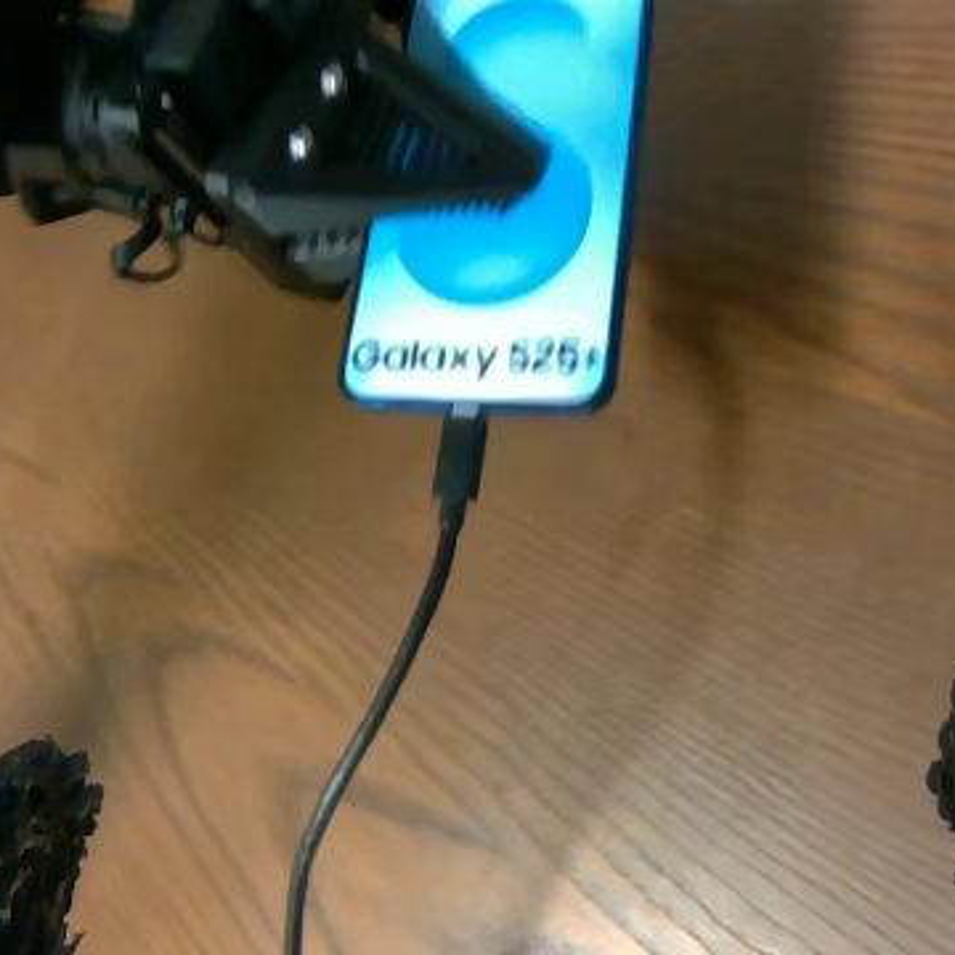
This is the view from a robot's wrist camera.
How far left or right, up or down, and forward or back must the fingertips move to reach the phone @ column 494, row 287 (inches)? Roughly is fine. Just the number. Count right and up and forward as positive. Answer: 0, 1, 6
